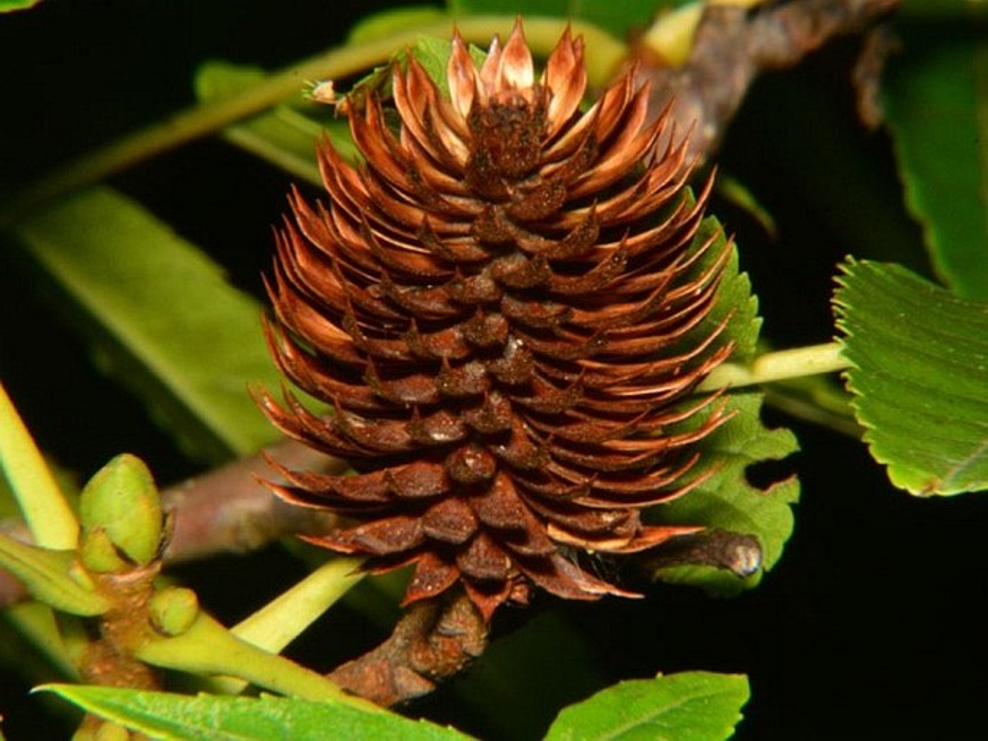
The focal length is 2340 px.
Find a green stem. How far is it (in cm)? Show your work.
Pixel: (241, 662)
Edge pixels: (152, 639), (380, 708)
Span in pixels = sqrt((380 - 152)^2 + (708 - 639)^2) = 238 px
Physical span ≈ 1.3 cm
Distance = focal length * physical span / span in pixels = 2340 * 1.3 / 238 = 12.8 cm
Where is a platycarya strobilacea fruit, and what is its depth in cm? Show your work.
Pixel: (499, 327)
Edge pixels: (482, 613), (517, 25)
Span in pixels = sqrt((517 - 482)^2 + (613 - 25)^2) = 589 px
Physical span ≈ 3.4 cm
Distance = focal length * physical span / span in pixels = 2340 * 3.4 / 589 = 13.5 cm
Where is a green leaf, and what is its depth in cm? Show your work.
Pixel: (731, 444)
Edge pixels: (711, 216), (731, 594)
Span in pixels = sqrt((731 - 711)^2 + (594 - 216)^2) = 379 px
Physical span ≈ 2.5 cm
Distance = focal length * physical span / span in pixels = 2340 * 2.5 / 379 = 15.4 cm
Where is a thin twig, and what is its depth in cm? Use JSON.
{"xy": [418, 652], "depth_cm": 14.1}
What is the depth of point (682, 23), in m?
0.196
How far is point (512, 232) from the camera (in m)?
0.133
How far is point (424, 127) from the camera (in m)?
0.133
